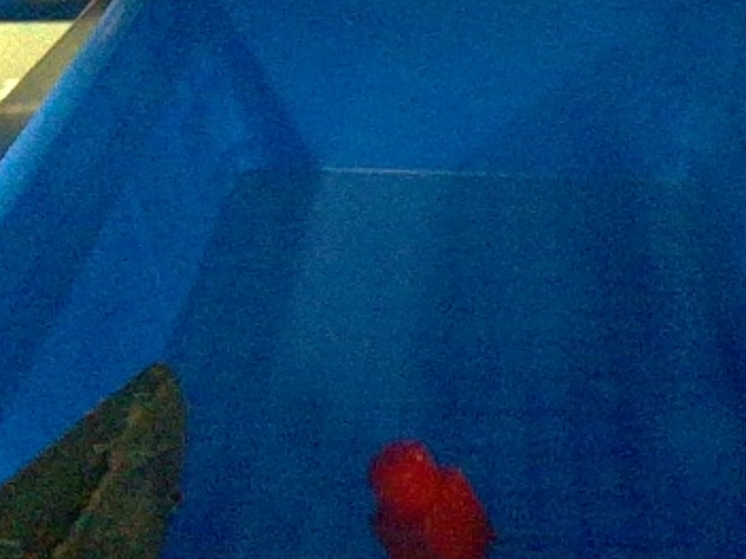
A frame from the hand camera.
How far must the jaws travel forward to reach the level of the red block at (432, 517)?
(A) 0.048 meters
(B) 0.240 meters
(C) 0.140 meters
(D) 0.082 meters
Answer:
(C)
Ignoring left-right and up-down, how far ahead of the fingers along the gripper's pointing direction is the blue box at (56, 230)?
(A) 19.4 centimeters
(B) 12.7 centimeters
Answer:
(A)
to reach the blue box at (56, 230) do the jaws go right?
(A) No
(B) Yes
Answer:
(A)
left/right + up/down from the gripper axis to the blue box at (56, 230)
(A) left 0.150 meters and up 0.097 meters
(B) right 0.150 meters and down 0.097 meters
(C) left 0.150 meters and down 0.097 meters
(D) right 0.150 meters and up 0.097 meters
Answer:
(C)
